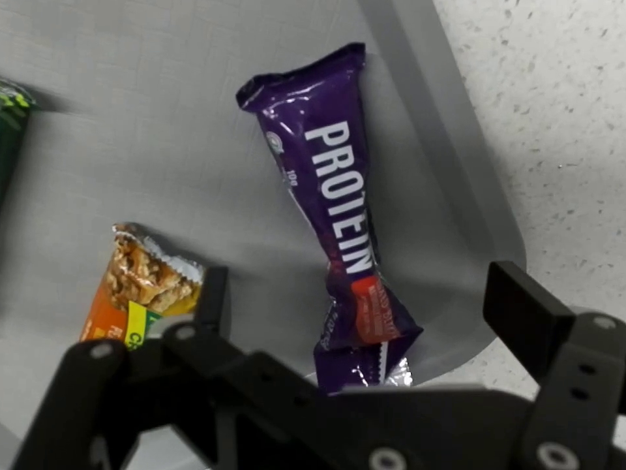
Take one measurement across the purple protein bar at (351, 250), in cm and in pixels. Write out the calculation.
Physical size ≈ 13.0 cm
Opposite edges: (299, 69), (387, 373)
Size in the image = sqrt((387 - 299)^2 + (373 - 69)^2) = 316 px
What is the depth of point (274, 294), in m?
0.230
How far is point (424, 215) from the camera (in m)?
0.212
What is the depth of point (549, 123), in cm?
19.7
